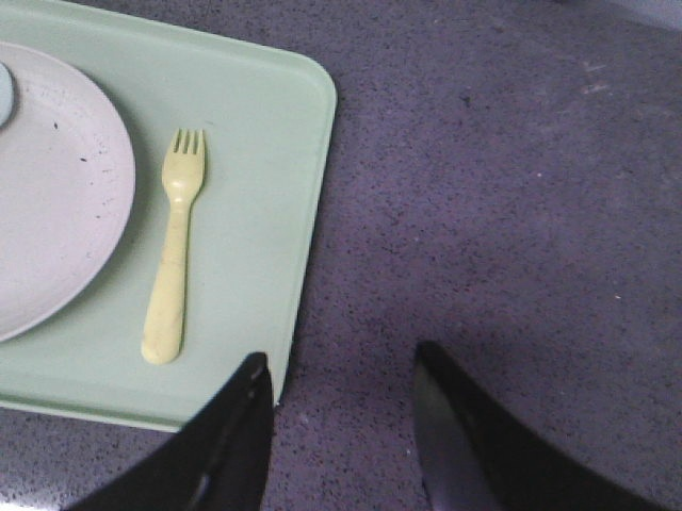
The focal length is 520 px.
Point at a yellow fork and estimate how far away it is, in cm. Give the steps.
Position in the image: (183, 164)
Opposite edges: (160, 363), (187, 130)
Apparent size = √((187 - 160)² + (363 - 130)²) = 235 px
Real size ≈ 15.5 cm
Distance = focal length × real size / apparent size = 520 × 15.5 / 235 = 34.3 cm
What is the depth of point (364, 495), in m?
0.311
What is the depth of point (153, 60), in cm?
37.2
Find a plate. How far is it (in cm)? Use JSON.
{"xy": [67, 162], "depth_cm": 34.1}
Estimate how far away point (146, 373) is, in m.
0.312
